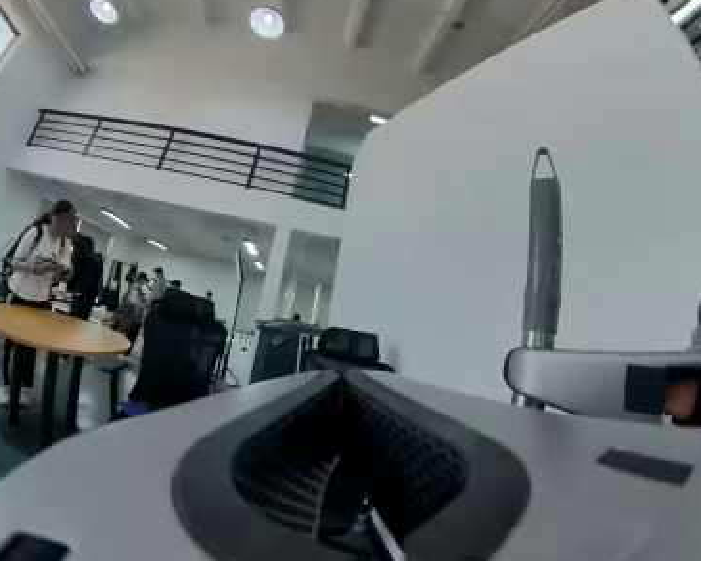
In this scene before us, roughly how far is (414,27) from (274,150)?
3.697m

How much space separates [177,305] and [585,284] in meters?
2.019

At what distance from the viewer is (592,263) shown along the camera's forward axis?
1.960ft

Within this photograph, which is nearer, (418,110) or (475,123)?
(475,123)

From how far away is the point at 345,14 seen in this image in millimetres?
4046

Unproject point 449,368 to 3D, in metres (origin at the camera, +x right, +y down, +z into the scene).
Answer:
(0.392, 0.360, 1.137)

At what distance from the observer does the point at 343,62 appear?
189.66 inches

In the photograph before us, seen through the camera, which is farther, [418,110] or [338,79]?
[338,79]

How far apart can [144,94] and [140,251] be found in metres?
5.201

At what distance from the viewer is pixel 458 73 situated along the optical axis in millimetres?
5061

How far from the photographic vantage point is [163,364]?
1.605 meters

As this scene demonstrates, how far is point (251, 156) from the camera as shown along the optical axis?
14.138 feet

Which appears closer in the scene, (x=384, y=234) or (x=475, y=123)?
(x=475, y=123)

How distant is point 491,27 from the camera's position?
12.459ft

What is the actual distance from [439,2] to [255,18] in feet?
10.782

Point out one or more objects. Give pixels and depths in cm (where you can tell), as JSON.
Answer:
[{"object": "round table", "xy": [54, 324]}, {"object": "broom handle", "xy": [542, 249], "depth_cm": 25.7}]

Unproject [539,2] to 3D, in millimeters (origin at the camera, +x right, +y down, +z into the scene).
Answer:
(3357, -4545, 3031)

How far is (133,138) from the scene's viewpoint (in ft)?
12.577
